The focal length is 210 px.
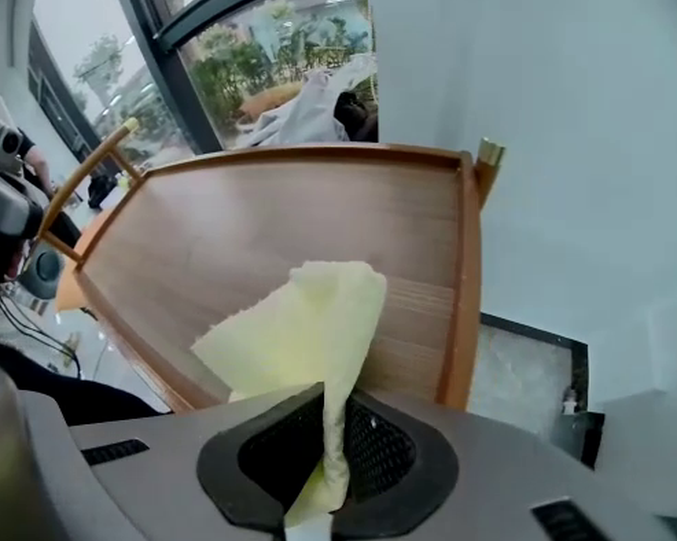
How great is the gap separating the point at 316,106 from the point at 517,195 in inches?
17.37

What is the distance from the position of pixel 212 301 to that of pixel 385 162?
0.216m

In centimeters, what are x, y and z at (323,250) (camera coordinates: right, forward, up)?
(-1.2, 16.2, 1.6)

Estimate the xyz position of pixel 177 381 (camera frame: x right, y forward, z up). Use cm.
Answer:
(-12.5, 12.3, -8.4)

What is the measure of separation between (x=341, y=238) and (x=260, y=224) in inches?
3.35

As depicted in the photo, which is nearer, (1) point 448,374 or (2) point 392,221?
(1) point 448,374

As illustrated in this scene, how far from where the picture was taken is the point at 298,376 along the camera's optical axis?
10.9 centimetres

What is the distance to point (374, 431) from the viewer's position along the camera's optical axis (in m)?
0.071

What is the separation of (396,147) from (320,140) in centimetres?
24.2

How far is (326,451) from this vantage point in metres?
0.088

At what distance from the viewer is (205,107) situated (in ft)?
2.411

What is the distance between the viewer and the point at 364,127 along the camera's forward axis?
1.586 feet

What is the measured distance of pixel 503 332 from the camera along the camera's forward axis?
2.277 ft

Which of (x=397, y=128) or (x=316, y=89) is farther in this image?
(x=316, y=89)

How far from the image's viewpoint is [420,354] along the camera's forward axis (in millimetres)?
109

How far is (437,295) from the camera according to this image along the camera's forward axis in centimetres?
12.4

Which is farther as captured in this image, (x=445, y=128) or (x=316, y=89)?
(x=316, y=89)
